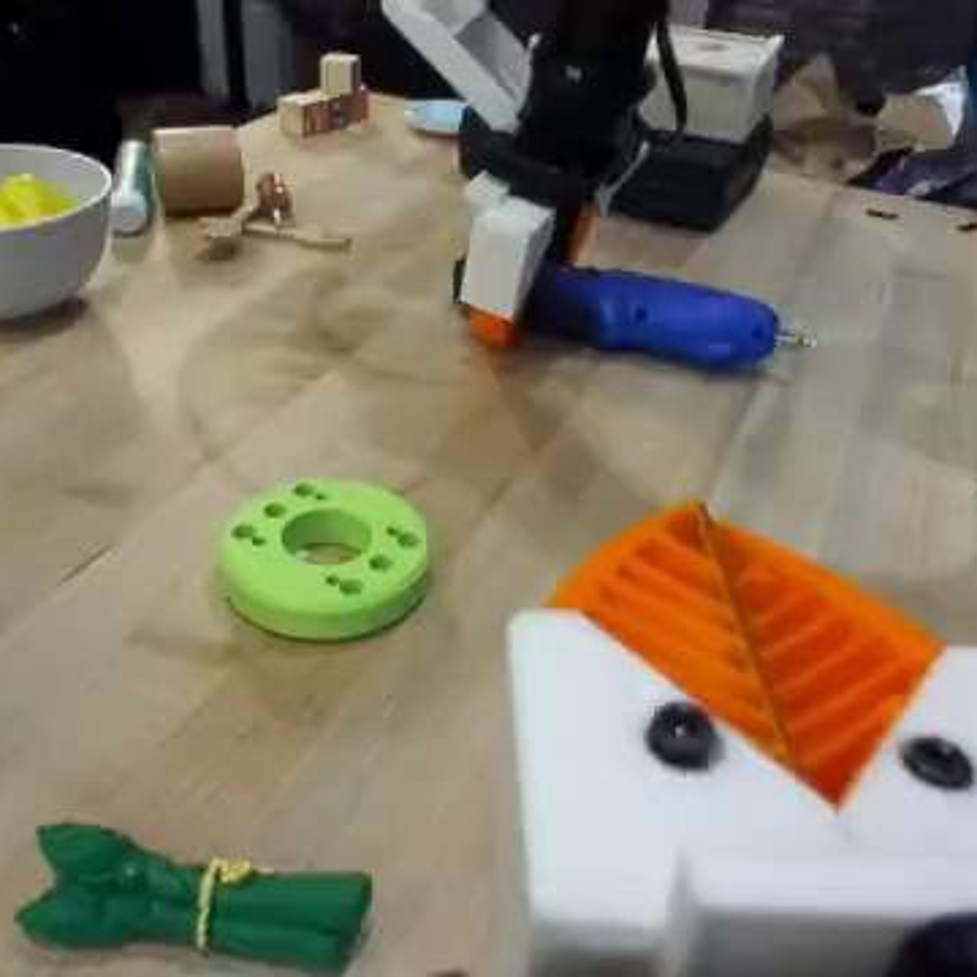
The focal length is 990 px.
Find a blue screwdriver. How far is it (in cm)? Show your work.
Pixel: (658, 321)
Endpoints: (644, 354), (660, 276)
Size in pixels = sqrt((660 - 644)^2 + (354 - 276)^2) = 80 px
Physical size: about 4.7 cm
Distance = focal length * physical size / size in pixels = 990 * 4.7 / 80 = 58.2 cm
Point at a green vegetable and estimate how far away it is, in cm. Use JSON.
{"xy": [202, 896], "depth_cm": 28.4}
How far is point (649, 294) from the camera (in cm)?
58.8
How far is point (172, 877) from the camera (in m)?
0.288
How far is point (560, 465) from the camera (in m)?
0.504
